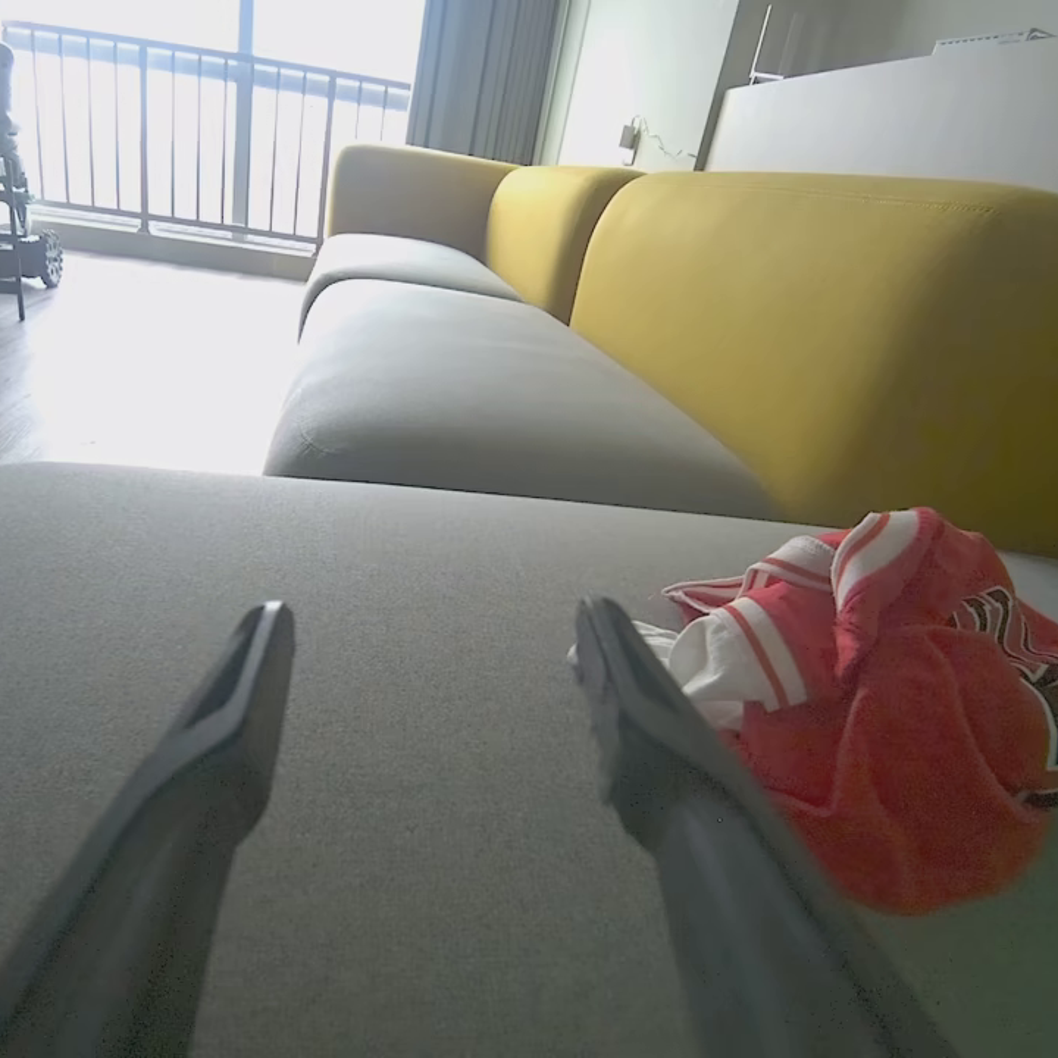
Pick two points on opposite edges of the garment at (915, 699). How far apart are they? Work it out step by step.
Physical size ≈ 14.6 cm
Opposite edges: (789, 542), (1036, 850)
Size in the image = √((1036 - 789)² + (850 - 542)²) = 395 px
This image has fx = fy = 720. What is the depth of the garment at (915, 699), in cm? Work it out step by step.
Distance from the camera = focal length · physical size / size in the image = 720 · 14.6 / 395 = 26.6 cm
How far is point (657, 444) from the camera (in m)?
0.826
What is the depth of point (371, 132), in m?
3.133
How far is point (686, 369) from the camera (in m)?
1.057
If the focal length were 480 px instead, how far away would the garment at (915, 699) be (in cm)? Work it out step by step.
Distance from the camera = focal length · physical size / size in the image = 480 · 14.6 / 395 = 17.7 cm
